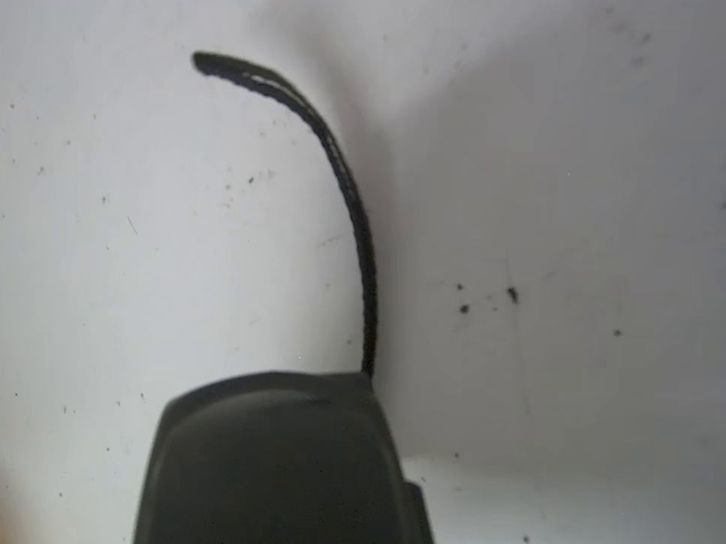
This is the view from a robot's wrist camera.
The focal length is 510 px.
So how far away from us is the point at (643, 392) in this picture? Approx. 0.115 m.
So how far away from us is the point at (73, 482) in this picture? Approx. 0.213 m.
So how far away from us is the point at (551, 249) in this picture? Approx. 0.124 m.
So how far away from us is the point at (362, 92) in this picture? Approx. 0.149 m.
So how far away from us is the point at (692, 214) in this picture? Approx. 0.113 m.
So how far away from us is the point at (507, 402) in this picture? Approx. 0.127 m.
